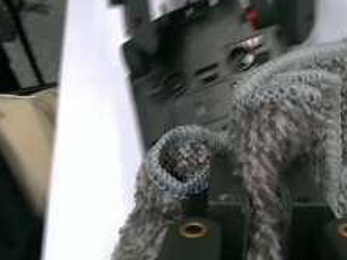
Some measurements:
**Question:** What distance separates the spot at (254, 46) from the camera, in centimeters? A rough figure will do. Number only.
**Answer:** 14

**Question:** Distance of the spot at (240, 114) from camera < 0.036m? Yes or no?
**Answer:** no

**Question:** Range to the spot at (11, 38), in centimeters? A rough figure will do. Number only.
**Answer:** 117

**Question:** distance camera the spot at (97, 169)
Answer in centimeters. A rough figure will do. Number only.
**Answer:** 16

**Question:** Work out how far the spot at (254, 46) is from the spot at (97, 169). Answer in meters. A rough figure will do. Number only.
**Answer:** 0.09

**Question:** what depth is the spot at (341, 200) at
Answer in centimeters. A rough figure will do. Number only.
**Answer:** 9

